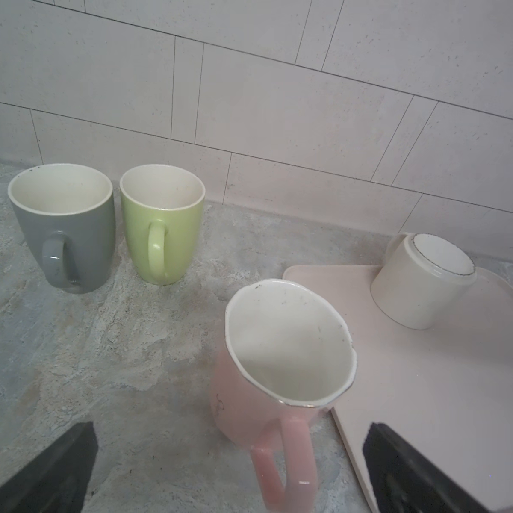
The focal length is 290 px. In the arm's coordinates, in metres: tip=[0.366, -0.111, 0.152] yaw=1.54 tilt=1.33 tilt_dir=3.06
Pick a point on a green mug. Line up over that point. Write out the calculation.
Green mug: at (163, 226)
Where the gripper would land: below the image
Gap right in the image: about -0.051 m
Gap up in the image: about 0.175 m
Image right, in the arm's axes = (cos(yaw), sin(yaw)) = (cos(1.54), sin(1.54)) = (0.031, 1.000)
Image up, in the arm's axes = (-sin(yaw), cos(yaw)) = (-1.000, 0.031)
Move = gap right * image right + gap up * image up = -0.051 * (0.031, 1.000) + 0.175 * (-1.000, 0.031) = (-0.177, -0.046) m
Goal = tip + move = (0.366, -0.111) + (-0.177, -0.046) = (0.189, -0.157) m
Distance to move = sqrt((-0.177)^2 + (-0.046)^2) = 0.183 m
Lined up already (within 0.02 m)? 0.183 >= 0.02, so no
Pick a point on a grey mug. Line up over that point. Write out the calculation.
Grey mug: at (65, 231)
Where the gripper would land: below the image
Gap right in the image: about -0.126 m
Gap up in the image: about 0.154 m
Image right, in the arm's axes = (cos(yaw), sin(yaw)) = (cos(1.54), sin(1.54)) = (0.031, 1.000)
Image up, in the arm's axes = (-sin(yaw), cos(yaw)) = (-1.000, 0.031)
Move = gap right * image right + gap up * image up = -0.126 * (0.031, 1.000) + 0.154 * (-1.000, 0.031) = (-0.158, -0.121) m
Goal = tip + move = (0.366, -0.111) + (-0.158, -0.121) = (0.208, -0.232) m
Distance to move = sqrt((-0.158)^2 + (-0.121)^2) = 0.199 m
Lined up already (within 0.02 m)? 0.199 >= 0.02, so no
